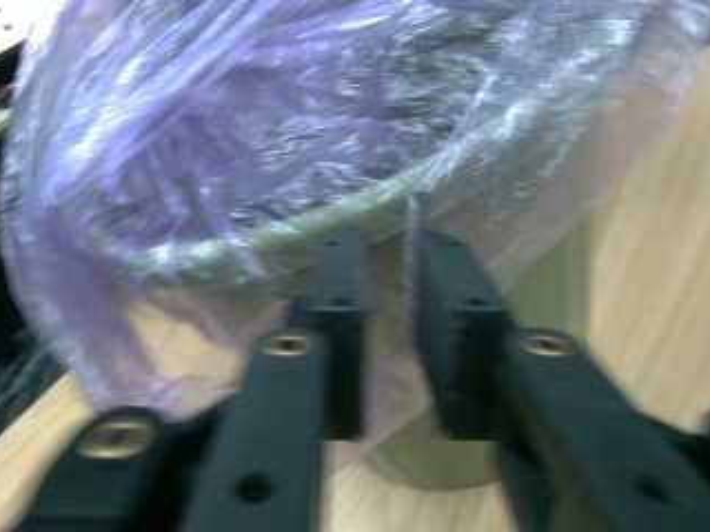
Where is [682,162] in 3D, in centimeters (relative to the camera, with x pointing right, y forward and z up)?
(24.0, 35.3, 7.6)

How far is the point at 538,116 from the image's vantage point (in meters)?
0.107

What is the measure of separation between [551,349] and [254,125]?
0.351 ft

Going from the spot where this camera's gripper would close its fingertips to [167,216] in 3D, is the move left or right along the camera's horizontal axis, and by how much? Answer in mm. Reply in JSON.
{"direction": "left", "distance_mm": 61}

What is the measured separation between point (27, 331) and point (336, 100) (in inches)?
86.20

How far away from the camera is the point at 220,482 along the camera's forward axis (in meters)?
0.050

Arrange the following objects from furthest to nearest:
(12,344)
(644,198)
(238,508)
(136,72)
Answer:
(12,344) > (644,198) > (136,72) > (238,508)

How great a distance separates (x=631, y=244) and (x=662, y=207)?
4.2 cm

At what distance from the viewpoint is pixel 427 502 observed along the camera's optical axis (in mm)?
248

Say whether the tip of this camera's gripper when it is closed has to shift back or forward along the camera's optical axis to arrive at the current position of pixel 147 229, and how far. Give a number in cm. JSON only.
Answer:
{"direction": "forward", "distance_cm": 1.8}

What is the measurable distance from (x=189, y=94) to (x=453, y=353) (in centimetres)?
11.5

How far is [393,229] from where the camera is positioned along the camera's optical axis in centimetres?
11.6

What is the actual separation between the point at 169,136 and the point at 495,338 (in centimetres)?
11.2

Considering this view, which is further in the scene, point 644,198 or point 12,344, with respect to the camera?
point 12,344

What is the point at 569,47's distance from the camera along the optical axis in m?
0.118

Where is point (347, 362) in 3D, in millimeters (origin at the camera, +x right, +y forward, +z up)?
(-1, 81, -16)

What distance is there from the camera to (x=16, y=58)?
1586 mm

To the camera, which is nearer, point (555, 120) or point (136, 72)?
point (555, 120)

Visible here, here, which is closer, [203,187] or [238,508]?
[238,508]

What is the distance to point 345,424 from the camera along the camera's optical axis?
8.2 cm

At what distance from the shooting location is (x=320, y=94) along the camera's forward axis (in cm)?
14.3

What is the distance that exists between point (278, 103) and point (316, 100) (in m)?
0.012

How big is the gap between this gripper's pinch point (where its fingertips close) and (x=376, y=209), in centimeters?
2.0

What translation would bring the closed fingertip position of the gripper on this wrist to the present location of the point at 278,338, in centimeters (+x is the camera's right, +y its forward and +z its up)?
(-2.1, -3.7, -0.5)

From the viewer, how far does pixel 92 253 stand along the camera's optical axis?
5.25 inches

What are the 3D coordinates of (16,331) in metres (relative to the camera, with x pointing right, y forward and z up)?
(-1.332, 1.858, -0.258)

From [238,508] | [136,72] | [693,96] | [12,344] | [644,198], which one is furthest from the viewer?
[12,344]
